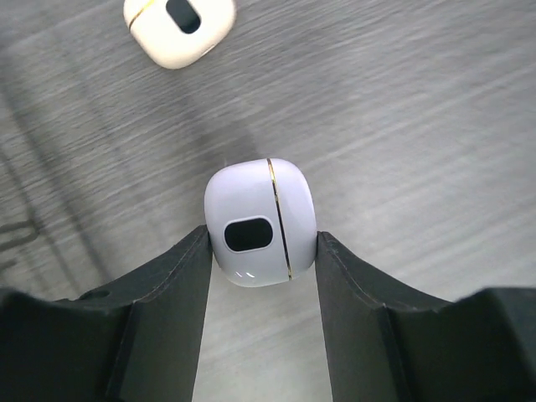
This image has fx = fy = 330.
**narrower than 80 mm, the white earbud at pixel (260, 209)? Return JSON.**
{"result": true}

